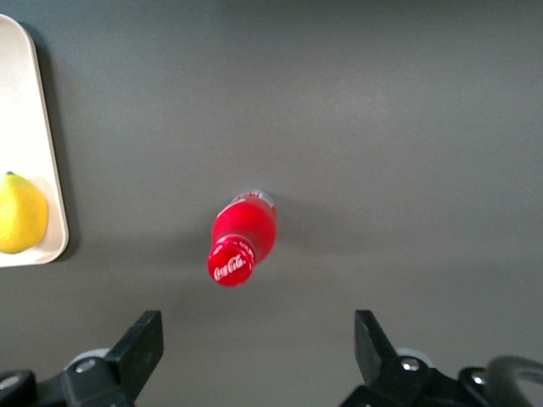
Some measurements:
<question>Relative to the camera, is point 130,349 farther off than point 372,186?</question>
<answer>no</answer>
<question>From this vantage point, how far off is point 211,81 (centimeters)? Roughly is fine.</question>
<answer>About 34cm.</answer>
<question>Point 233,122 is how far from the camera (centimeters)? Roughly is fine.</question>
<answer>Close to 34cm.</answer>
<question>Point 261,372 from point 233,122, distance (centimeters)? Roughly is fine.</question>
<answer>About 29cm.</answer>
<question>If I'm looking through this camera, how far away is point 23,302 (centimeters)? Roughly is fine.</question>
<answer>The depth is 37cm.</answer>
